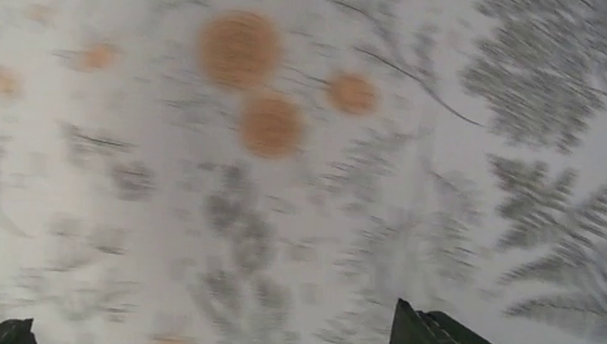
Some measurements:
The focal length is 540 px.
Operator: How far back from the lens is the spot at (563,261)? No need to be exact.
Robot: 23 cm
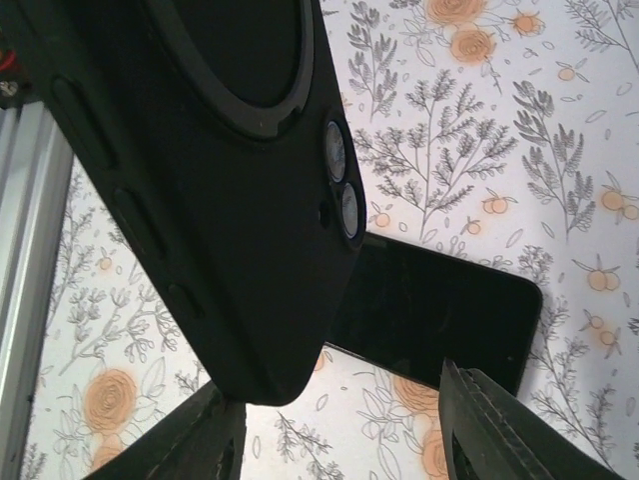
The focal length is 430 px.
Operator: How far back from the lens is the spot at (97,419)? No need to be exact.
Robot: 28 cm
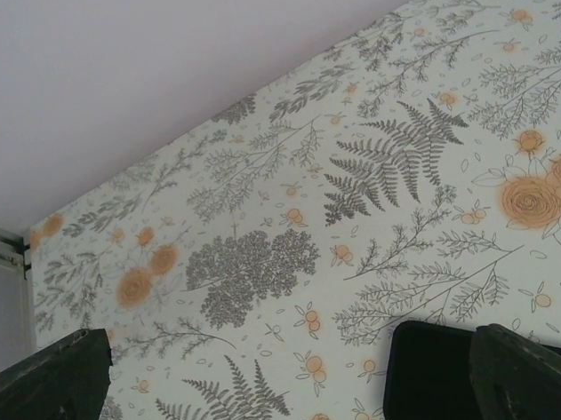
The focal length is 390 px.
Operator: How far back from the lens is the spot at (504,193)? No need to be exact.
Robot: 31 cm
